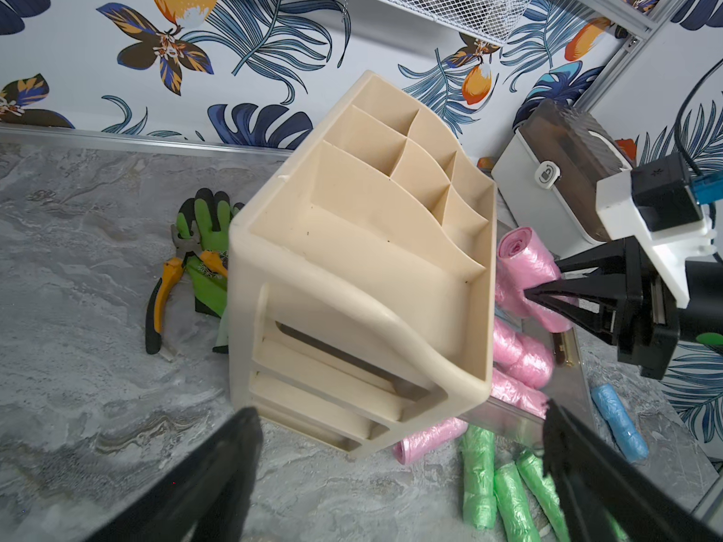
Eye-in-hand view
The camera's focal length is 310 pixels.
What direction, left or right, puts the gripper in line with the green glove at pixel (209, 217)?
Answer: Left.
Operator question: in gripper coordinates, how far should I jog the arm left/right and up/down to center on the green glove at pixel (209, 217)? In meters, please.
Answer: 0.268 m left / 0.068 m down.
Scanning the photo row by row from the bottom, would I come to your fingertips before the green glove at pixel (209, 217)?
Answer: Yes.
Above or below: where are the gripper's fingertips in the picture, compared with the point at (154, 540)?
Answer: Above.
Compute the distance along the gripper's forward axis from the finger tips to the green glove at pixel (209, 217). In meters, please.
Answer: 0.336 m.
